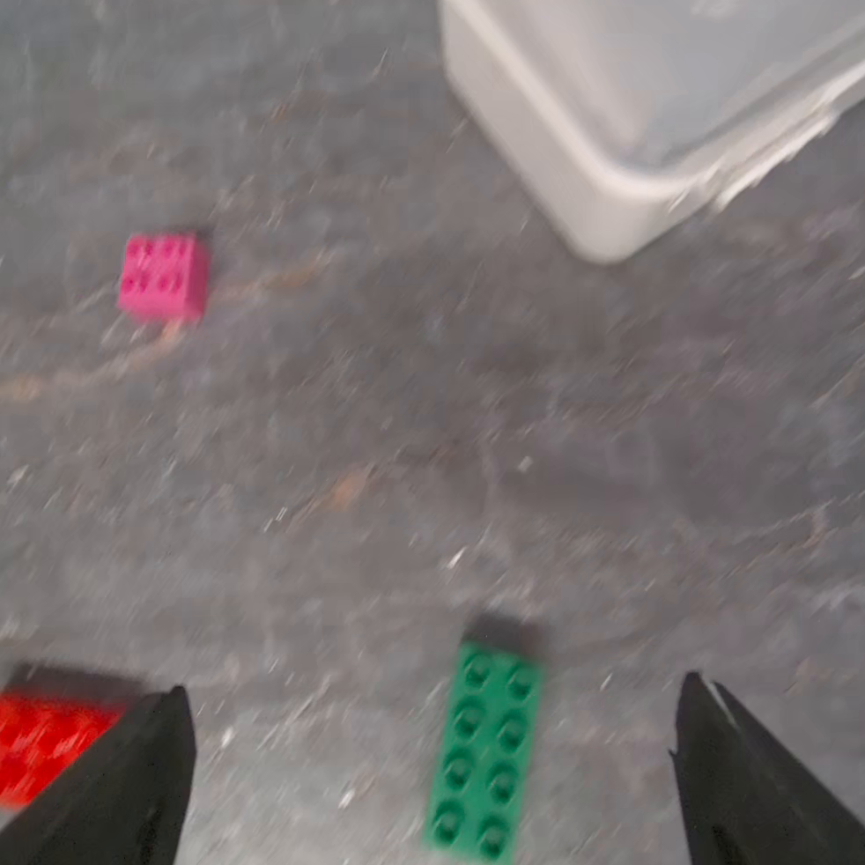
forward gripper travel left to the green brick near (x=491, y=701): 88 mm
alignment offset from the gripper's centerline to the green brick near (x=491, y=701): right by 24 mm / down by 102 mm
